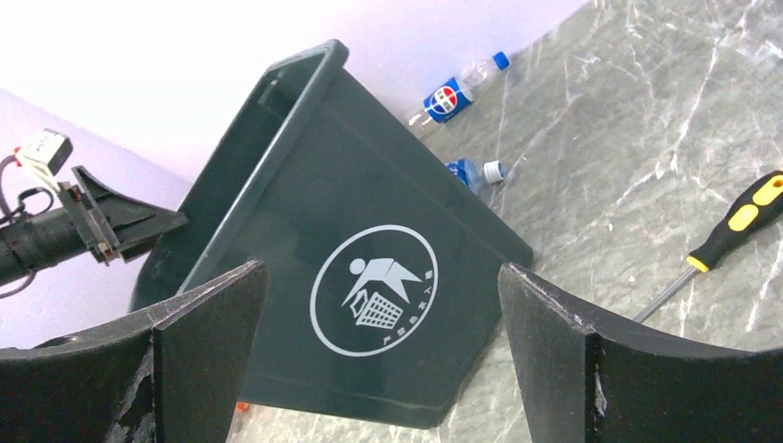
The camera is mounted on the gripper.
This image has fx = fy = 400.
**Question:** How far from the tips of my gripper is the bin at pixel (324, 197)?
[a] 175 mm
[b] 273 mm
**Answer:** a

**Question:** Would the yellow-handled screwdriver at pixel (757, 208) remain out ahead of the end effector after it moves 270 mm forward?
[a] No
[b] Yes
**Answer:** a

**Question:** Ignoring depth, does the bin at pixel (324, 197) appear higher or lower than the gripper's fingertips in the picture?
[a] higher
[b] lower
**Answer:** a

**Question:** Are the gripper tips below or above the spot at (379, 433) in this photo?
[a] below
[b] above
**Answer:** b

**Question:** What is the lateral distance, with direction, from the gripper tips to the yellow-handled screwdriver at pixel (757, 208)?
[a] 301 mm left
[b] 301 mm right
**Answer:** b

